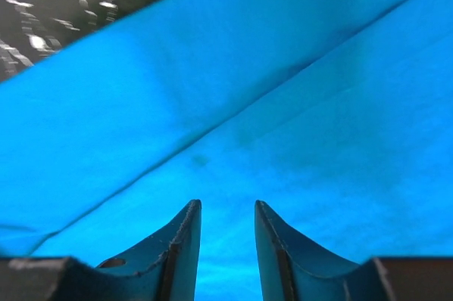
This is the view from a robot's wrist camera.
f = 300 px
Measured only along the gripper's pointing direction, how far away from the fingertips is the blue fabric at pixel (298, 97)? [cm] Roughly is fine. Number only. 4
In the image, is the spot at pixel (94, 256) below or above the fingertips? below
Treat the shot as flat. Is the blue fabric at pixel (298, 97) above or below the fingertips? above
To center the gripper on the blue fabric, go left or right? right
